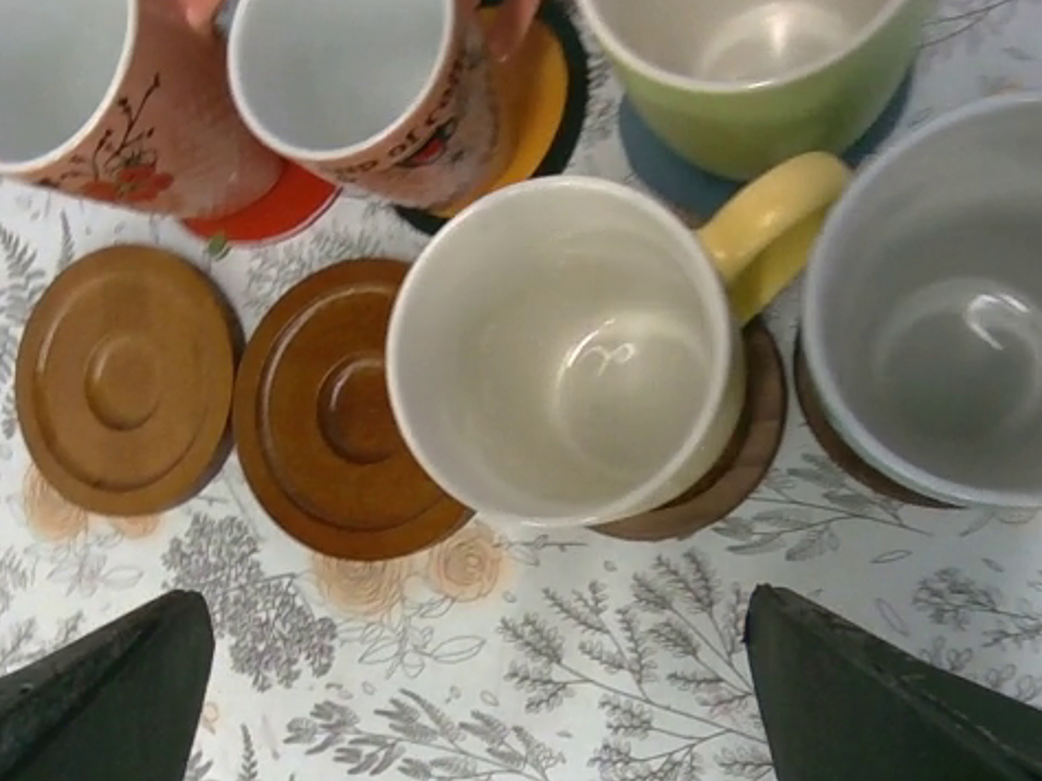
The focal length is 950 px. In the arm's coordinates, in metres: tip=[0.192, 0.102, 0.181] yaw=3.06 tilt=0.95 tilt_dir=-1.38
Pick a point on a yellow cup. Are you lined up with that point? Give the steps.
Yellow cup: at (572, 304)
Spot straight below the gripper: (673, 559)
Offset right in the picture ≈ -0.022 m
Offset up in the picture ≈ 0.077 m
Picture right, in the arm's axes = (cos(yaw), sin(yaw)) = (cos(3.06), sin(3.06)) = (-0.997, 0.082)
Picture up, in the arm's axes = (-sin(yaw), cos(yaw)) = (-0.082, -0.997)
Move = offset right × picture right + offset up × picture up = -0.022 × (-0.997, 0.082) + 0.077 × (-0.082, -0.997) = (0.016, -0.079) m
New position = tip + move = (0.192, 0.102) + (0.016, -0.079) = (0.208, 0.023) m
Distance to move = √(0.016² + (-0.079)²) = 0.081 m
Lined up (within 0.02 m)? 0.081 ≥ 0.02, so no
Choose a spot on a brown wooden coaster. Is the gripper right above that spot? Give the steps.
Brown wooden coaster: at (346, 491)
Spot straight below the gripper: (673, 559)
Offset right in the picture ≈ -0.116 m
Offset up in the picture ≈ 0.024 m
Picture right, in the arm's axes = (cos(yaw), sin(yaw)) = (cos(3.06), sin(3.06)) = (-0.997, 0.082)
Picture up, in the arm's axes = (-sin(yaw), cos(yaw)) = (-0.082, -0.997)
Move = offset right × picture right + offset up × picture up = -0.116 × (-0.997, 0.082) + 0.024 × (-0.082, -0.997) = (0.114, -0.033) m
New position = tip + move = (0.192, 0.102) + (0.114, -0.033) = (0.306, 0.069) m
Distance to move = √(0.114² + (-0.033)²) = 0.119 m
Lined up (within 0.02 m)? 0.119 ≥ 0.02, so no
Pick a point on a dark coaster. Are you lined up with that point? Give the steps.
Dark coaster: at (546, 73)
Spot straight below the gripper: (673, 559)
Offset right in the picture ≈ -0.041 m
Offset up in the picture ≈ 0.166 m
Picture right, in the arm's axes = (cos(yaw), sin(yaw)) = (cos(3.06), sin(3.06)) = (-0.997, 0.082)
Picture up, in the arm's axes = (-sin(yaw), cos(yaw)) = (-0.082, -0.997)
Move = offset right × picture right + offset up × picture up = -0.041 × (-0.997, 0.082) + 0.166 × (-0.082, -0.997) = (0.027, -0.169) m
New position = tip + move = (0.192, 0.102) + (0.027, -0.169) = (0.219, -0.067) m
Distance to move = √(0.027² + (-0.169)²) = 0.171 m
Lined up (within 0.02 m)? 0.171 ≥ 0.02, so no
